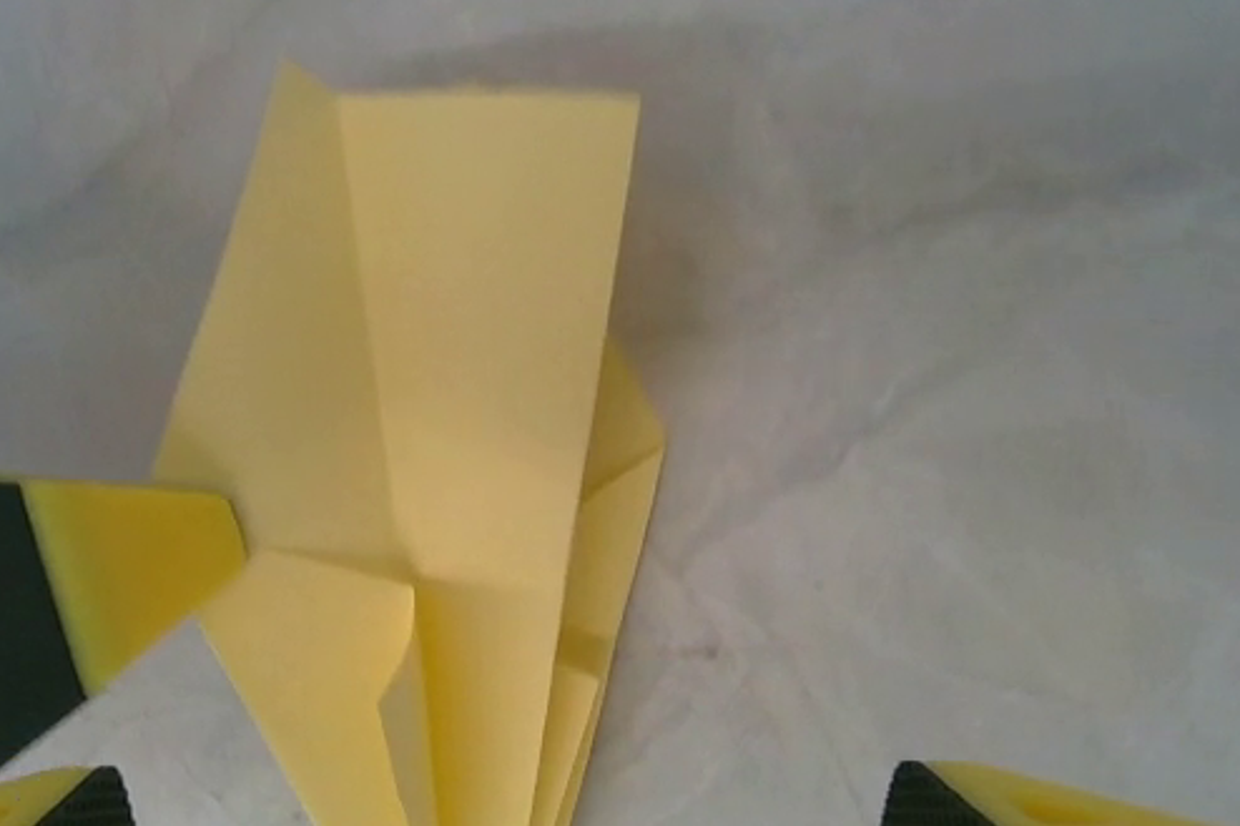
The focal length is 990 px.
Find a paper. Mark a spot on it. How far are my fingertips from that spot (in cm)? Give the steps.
Where the fingertips would meet: pixel (506, 815), depth ~ 9.3 cm
Paper: pixel (432, 440), depth ~ 18.4 cm
Forward = object depth - fingertip depth = 18.4 - 9.3 = 9.1 cm
Right of the fingertips ~ -1.2 cm
Down from the fingertips ~ -3.6 cm
Total distance = sqrt(forward**2 + right**2 + down**2) = sqrt(9.1**2 + (-1.2)**2 + (-3.6)**2) = 9.9 cm
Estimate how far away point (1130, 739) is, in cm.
15.5
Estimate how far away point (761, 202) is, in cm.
18.6
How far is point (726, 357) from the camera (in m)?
0.19
